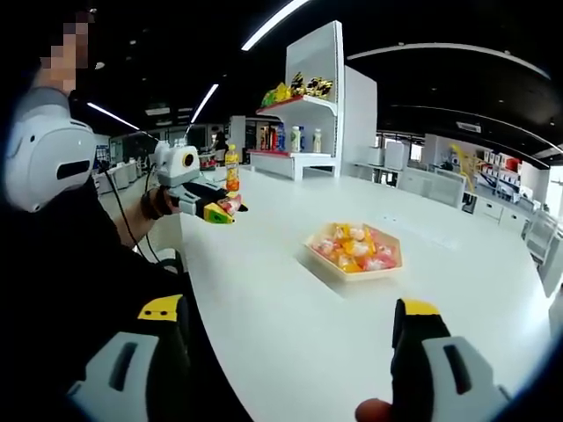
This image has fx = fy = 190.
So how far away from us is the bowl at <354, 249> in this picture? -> Approx. 32.5 cm.
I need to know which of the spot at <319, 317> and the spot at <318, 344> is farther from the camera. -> The spot at <319, 317>.
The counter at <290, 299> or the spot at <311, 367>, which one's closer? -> The spot at <311, 367>.
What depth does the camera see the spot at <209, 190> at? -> Approx. 31.7 cm.
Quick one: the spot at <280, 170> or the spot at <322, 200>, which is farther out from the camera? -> The spot at <280, 170>.
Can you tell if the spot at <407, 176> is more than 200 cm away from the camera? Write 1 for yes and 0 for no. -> 0
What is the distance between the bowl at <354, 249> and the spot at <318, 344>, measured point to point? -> Approx. 19.0 cm.
